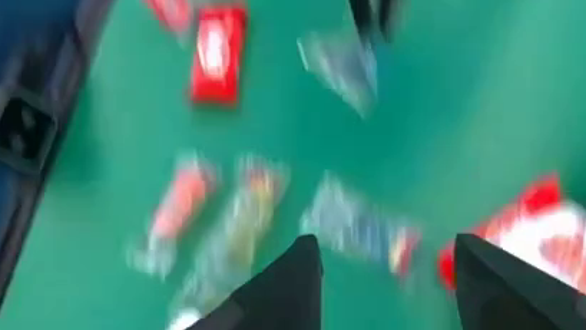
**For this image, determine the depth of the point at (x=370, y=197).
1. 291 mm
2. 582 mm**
1

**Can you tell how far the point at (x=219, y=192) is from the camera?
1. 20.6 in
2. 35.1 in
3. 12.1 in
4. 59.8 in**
3

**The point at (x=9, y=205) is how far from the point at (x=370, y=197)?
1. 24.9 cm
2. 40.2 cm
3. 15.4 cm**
1

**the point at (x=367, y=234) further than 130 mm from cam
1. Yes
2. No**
1

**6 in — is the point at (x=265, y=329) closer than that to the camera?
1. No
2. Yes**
2

